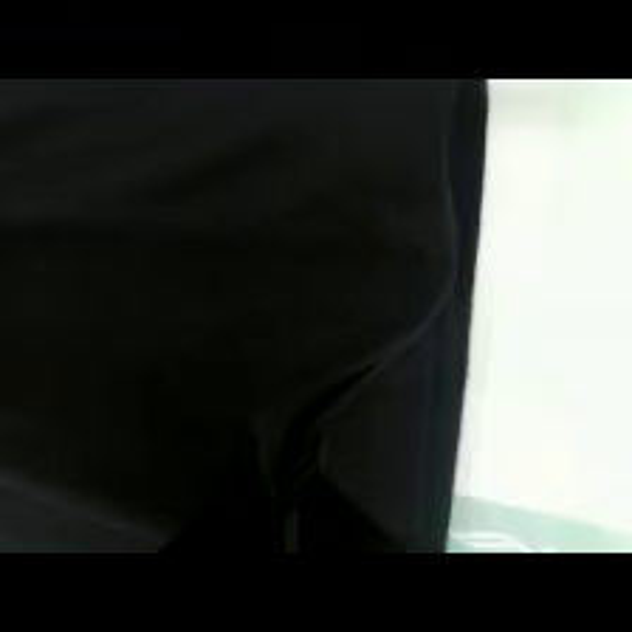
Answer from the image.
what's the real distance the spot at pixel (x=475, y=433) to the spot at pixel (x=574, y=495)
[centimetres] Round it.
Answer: ~4 cm
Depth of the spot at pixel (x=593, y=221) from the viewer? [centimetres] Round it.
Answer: ~17 cm
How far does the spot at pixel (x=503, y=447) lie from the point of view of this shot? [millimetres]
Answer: ~221 mm
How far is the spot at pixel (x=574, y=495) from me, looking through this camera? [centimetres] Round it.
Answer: ~22 cm
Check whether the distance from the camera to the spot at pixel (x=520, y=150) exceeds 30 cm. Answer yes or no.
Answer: no
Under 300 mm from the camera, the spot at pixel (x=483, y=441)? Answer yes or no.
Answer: yes
